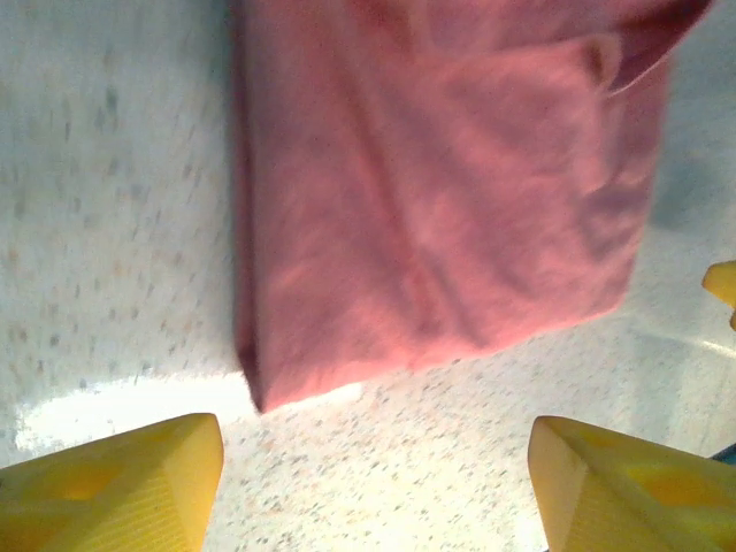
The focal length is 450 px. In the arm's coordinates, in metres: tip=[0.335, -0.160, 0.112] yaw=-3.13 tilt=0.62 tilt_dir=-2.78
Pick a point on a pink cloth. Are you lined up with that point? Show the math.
Pink cloth: at (445, 158)
Spot straight below the gripper: (252, 326)
Error right in the image ≈ 0.085 m
Error up in the image ≈ 0.055 m
Image right, in the arm's axes = (cos(yaw), sin(yaw)) = (cos(-3.13), sin(-3.13)) = (-1.000, -0.012)
Image up, in the arm's axes = (-sin(yaw), cos(yaw)) = (0.012, -1.000)
Move = error right × image right + error up × image up = 0.085 × (-1.000, -0.012) + 0.055 × (0.012, -1.000) = (-0.084, -0.056) m
New position = tip + move = (0.335, -0.160) + (-0.084, -0.056) = (0.251, -0.216) m
Length of the move = √((-0.084)² + (-0.056)²) = 0.101 m
Lined up (within 0.02 m)? 0.101 ≥ 0.02, so no
